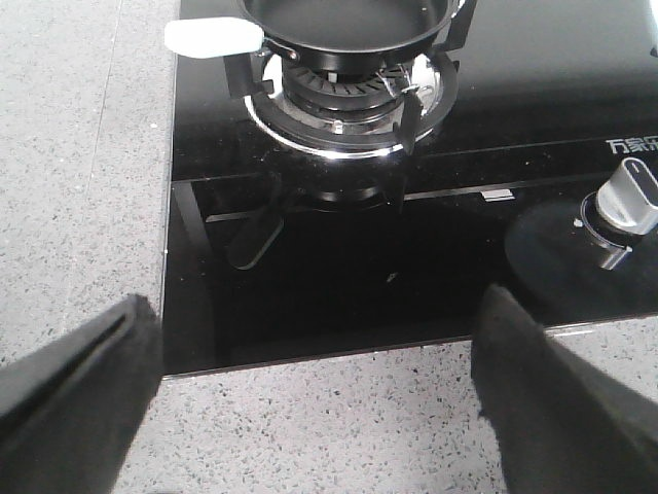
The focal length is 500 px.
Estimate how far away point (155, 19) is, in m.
0.508
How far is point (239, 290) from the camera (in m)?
0.321
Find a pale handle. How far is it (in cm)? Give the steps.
Position in the image: (211, 36)
Endpoints: (165, 38), (263, 38)
Apparent size = 263 - 165 = 98 px
Actual size ~ 6.1 cm
Distance = focal length * actual size / apparent size = 500 * 6.1 / 98 = 31.1 cm
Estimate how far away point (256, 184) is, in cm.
37.4
